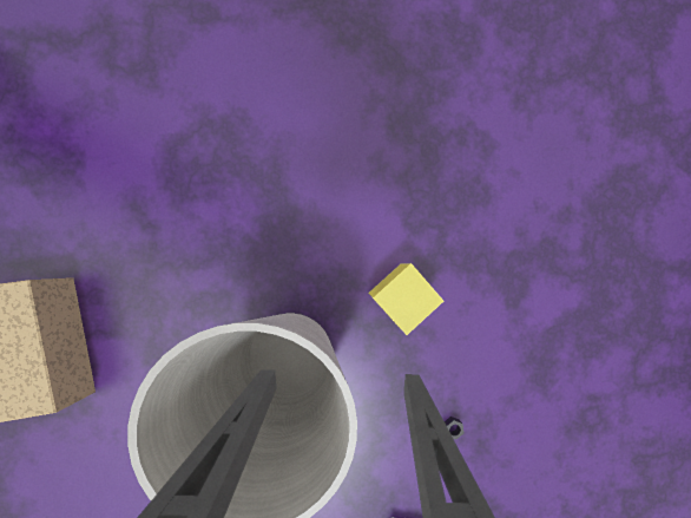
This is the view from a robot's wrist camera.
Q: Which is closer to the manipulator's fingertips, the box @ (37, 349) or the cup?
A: the cup
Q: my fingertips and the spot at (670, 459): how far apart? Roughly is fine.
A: 33 centimeters
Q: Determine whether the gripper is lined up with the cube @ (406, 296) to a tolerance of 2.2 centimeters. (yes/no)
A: no
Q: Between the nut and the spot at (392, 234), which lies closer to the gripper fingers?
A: the spot at (392, 234)
